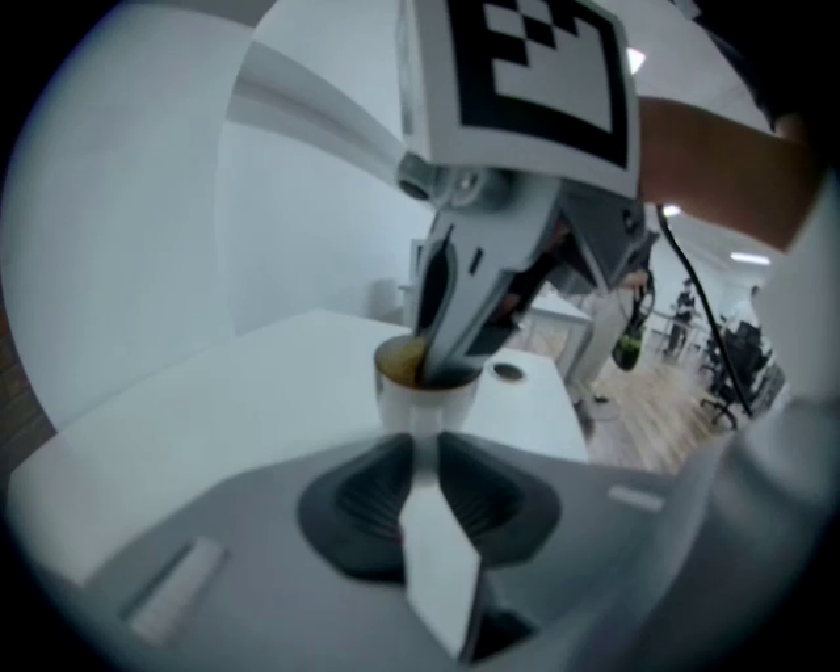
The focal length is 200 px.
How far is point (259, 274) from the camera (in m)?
0.49
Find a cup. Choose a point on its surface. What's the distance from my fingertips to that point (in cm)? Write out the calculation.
Where the fingertips would meet: pixel (434, 427), depth ≈ 11.0 cm
Cup: pixel (412, 399), depth ≈ 11.3 cm
Ahead = object depth − fingertip depth = 11.3 − 11.0 = 0.3 cm
Right of the fingertips ≈ -1.3 cm
Down from the fingertips ≈ -1.6 cm
Distance = √(ahead² + right² + down²) = √(0.3² + (-1.3)² + (-1.6)²) = 2.1 cm
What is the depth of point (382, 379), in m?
0.12
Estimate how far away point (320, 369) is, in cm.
27.0
